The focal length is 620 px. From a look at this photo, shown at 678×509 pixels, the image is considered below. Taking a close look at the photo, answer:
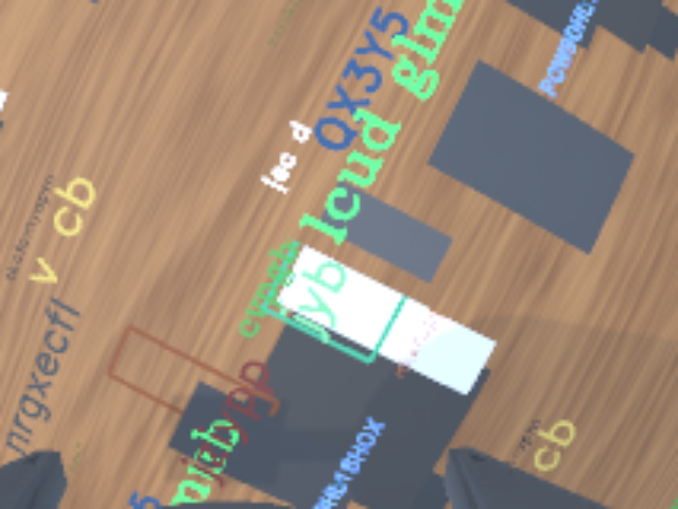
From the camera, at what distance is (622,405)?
0.702ft

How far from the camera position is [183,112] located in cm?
19.5

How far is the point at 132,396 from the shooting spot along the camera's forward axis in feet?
0.674

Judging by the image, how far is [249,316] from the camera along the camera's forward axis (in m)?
0.204

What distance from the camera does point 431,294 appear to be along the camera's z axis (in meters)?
0.206

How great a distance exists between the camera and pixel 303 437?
209 millimetres

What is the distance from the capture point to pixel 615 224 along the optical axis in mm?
206

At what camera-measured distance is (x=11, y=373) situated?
0.665 feet

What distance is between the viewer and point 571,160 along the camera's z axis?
0.203 m
